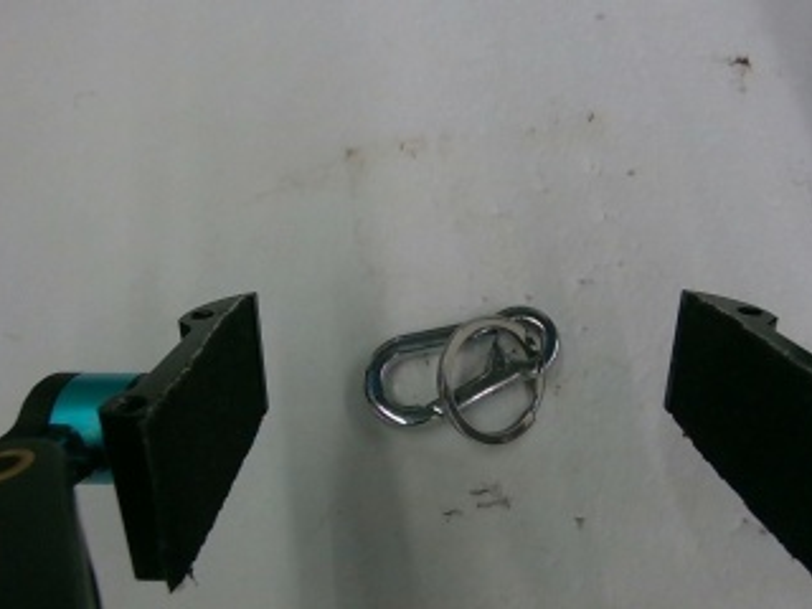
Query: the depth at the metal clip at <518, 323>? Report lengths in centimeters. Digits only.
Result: 13
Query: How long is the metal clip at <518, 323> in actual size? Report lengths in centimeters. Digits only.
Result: 4
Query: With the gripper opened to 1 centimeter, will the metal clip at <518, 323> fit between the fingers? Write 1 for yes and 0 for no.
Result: 0
